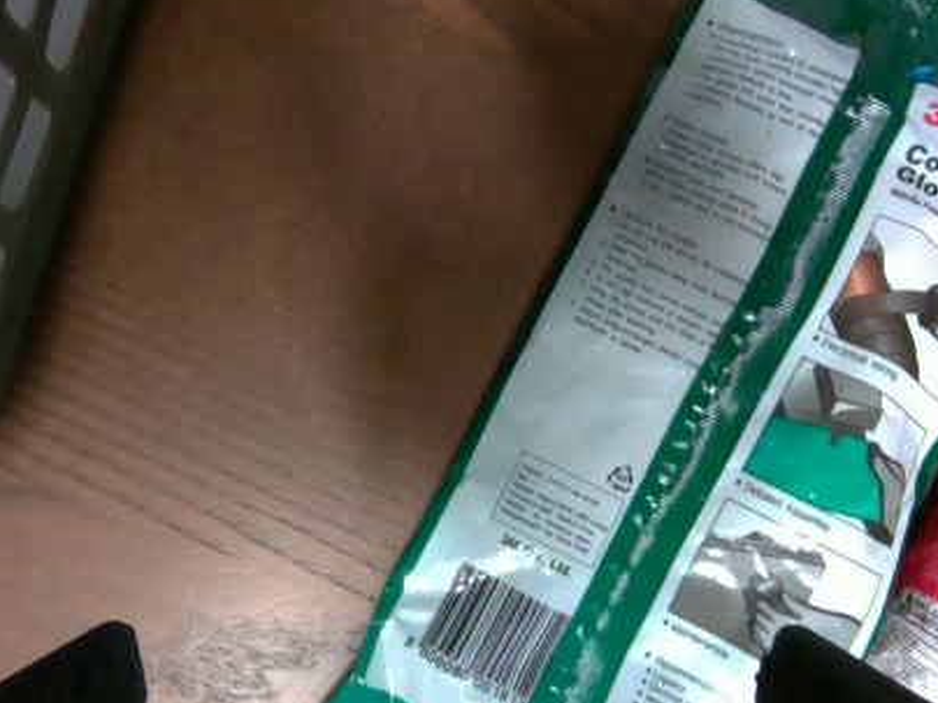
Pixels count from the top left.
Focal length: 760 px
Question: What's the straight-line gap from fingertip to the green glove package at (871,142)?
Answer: 21 cm

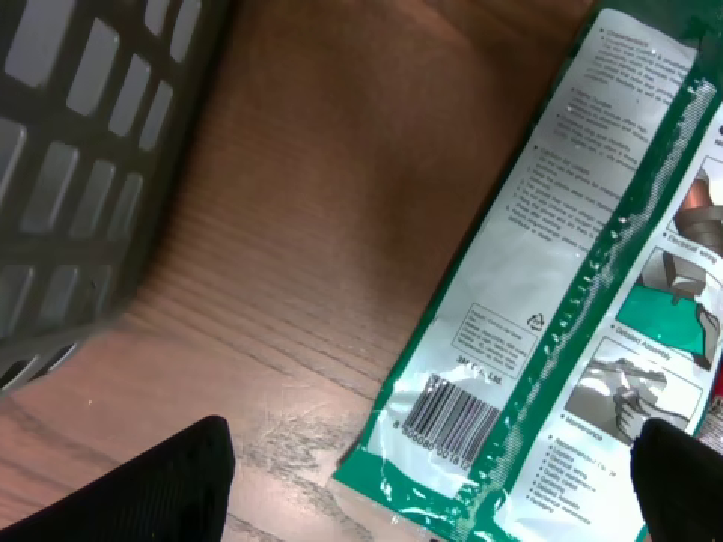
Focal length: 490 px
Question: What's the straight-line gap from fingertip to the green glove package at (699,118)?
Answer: 21 cm

